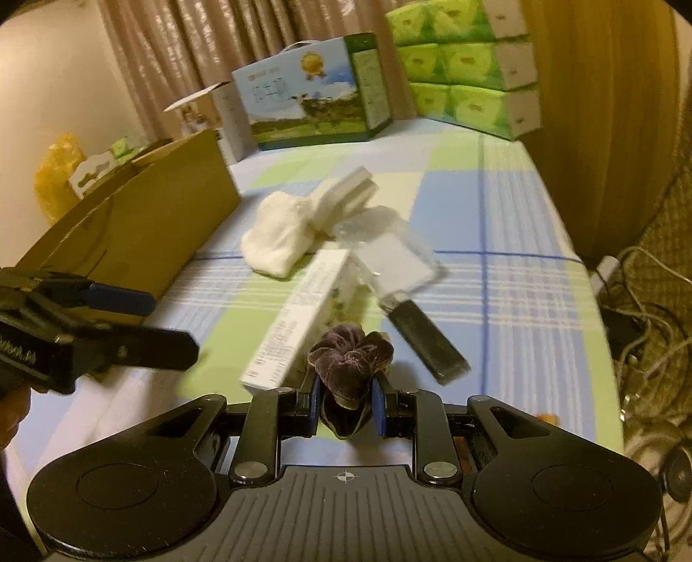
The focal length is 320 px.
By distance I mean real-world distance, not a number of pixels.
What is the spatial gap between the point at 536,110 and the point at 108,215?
2.011 ft

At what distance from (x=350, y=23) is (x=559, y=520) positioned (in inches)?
60.21

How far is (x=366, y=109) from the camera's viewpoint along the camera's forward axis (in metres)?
0.496

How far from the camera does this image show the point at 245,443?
0.067m

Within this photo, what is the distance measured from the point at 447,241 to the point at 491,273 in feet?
0.189

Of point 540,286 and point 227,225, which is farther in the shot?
point 227,225

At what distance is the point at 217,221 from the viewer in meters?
0.423

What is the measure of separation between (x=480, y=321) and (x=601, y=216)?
0.685 m

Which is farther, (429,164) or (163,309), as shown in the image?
(429,164)

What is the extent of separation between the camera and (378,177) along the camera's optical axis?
411 mm

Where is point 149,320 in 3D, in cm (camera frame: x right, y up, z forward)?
(-21.5, -2.3, 31.2)

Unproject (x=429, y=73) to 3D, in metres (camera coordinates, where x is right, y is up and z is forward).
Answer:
(0.157, 0.414, 0.475)

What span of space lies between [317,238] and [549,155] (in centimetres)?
55.8

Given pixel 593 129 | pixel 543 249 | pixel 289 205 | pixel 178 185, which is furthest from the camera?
pixel 593 129

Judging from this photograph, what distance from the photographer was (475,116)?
44.6cm

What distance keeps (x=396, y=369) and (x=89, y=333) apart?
17.3cm

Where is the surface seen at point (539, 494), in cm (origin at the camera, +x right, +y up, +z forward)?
(3.6, -3.6, 4.4)

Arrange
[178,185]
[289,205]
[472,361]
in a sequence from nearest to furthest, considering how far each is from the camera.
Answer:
[472,361]
[289,205]
[178,185]

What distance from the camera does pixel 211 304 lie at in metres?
0.302

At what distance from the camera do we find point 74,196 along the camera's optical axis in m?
1.115

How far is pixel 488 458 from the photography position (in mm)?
64

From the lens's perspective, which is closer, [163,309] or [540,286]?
[540,286]

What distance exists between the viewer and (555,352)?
0.578ft
